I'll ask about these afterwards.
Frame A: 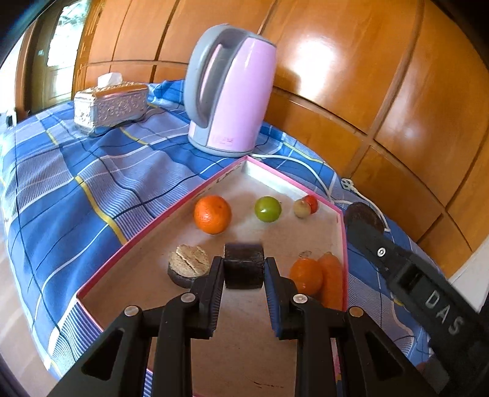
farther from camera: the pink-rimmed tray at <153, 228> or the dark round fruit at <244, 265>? pink-rimmed tray
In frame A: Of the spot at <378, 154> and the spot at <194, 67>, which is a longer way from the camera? spot at <378, 154>
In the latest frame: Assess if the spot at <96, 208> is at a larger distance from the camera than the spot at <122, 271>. Yes
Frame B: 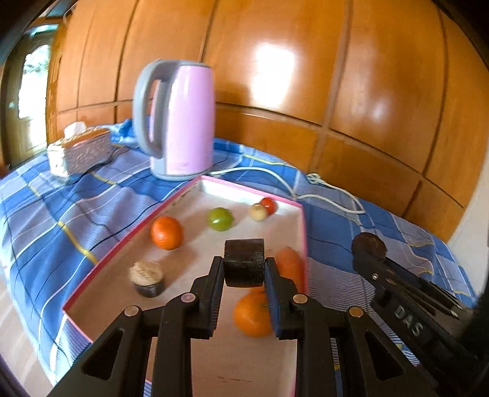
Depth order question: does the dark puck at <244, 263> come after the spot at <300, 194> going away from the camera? No
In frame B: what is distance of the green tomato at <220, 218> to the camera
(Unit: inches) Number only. 9.3
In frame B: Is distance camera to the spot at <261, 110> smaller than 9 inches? No
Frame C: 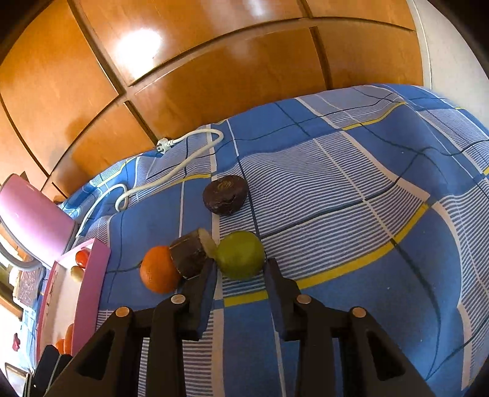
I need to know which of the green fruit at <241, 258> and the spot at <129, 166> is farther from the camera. spot at <129, 166>
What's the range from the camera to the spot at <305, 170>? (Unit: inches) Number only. 6.7
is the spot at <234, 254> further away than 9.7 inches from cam No
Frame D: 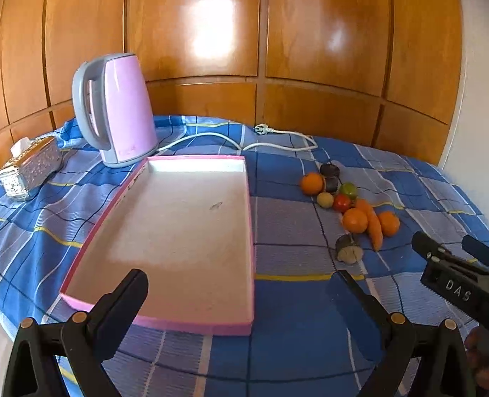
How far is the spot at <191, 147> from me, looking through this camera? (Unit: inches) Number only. 18.1
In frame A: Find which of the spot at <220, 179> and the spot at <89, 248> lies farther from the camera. spot at <220, 179>
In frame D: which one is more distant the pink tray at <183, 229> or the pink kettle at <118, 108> pink kettle
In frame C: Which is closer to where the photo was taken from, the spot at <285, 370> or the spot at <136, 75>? spot at <285, 370>
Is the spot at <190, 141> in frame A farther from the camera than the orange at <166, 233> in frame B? Yes
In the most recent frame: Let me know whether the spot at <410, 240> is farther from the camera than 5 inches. Yes
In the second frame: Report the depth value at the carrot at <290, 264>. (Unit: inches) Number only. 7.3
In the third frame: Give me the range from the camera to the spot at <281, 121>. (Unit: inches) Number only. 9.7
